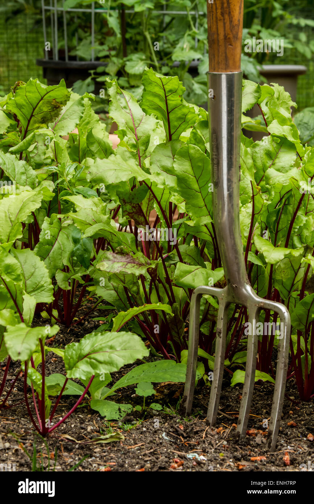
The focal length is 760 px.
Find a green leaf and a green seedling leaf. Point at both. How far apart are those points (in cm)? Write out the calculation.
Green leaf: at (194, 186), depth ≈ 102.8 cm
Green seedling leaf: at (153, 374), depth ≈ 105.1 cm
Difference in the image plane ≈ 26.3 cm
Depth difference = 105.1 - 102.8 = 2.3 cm
Distance = √(difference in the image plane² + depth difference²) = √(26.3² + 2.3²) = 26.4 cm
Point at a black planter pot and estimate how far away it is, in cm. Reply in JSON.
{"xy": [69, 71], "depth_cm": 228.5}
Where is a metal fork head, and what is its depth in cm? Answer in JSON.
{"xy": [251, 356], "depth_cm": 97.5}
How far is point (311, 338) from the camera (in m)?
1.049
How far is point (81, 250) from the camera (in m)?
1.076
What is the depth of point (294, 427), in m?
1.022
